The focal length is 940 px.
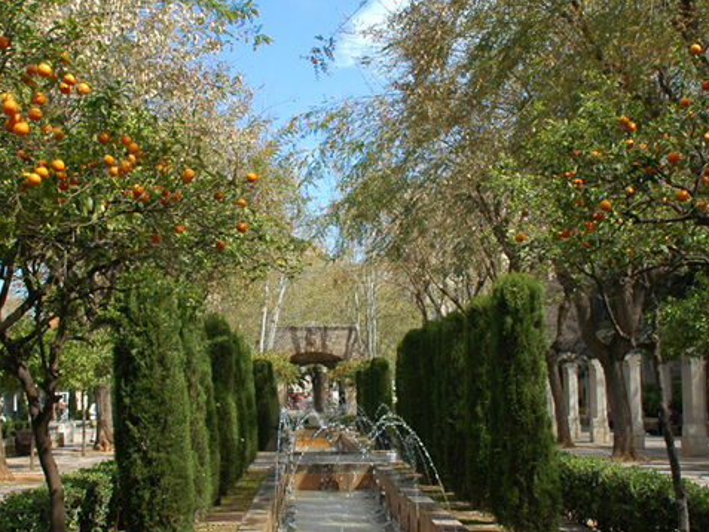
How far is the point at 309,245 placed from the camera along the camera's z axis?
6.87 meters

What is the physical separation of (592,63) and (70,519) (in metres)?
6.93

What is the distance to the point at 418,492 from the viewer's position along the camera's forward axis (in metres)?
13.0

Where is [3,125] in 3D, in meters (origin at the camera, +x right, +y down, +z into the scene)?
(-1.59, -0.64, 4.25)

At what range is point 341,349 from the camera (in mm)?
33014

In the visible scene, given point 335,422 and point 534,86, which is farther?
point 335,422

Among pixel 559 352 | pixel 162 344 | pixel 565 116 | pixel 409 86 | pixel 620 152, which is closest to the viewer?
pixel 620 152

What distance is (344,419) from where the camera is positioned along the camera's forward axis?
37.0m

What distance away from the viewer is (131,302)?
8.77 m

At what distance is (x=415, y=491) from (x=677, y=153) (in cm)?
859

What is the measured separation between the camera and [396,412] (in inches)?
959

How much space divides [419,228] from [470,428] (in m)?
6.20

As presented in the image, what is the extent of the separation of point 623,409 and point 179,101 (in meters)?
10.2

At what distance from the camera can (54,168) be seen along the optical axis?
423cm

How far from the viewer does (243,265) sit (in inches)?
248

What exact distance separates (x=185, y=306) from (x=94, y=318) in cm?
85

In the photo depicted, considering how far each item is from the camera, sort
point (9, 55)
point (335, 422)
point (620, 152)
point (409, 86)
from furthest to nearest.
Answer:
point (335, 422), point (409, 86), point (620, 152), point (9, 55)

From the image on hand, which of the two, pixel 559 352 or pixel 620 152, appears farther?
pixel 559 352

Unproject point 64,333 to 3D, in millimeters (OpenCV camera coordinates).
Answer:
(-2039, 476, 6550)

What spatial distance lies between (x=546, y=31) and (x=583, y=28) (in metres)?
0.99

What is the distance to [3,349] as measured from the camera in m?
6.87

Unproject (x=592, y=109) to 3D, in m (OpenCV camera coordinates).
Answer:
(1.66, -1.09, 6.72)

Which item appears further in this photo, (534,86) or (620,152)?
(534,86)
